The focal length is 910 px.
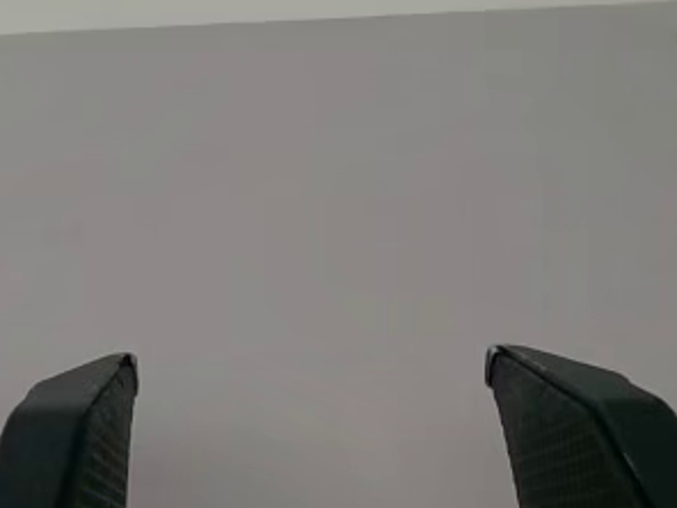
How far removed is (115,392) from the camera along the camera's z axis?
90mm

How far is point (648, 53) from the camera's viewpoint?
404 mm

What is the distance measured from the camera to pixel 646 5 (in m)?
0.440

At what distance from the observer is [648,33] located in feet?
1.375

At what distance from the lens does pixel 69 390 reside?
0.266ft
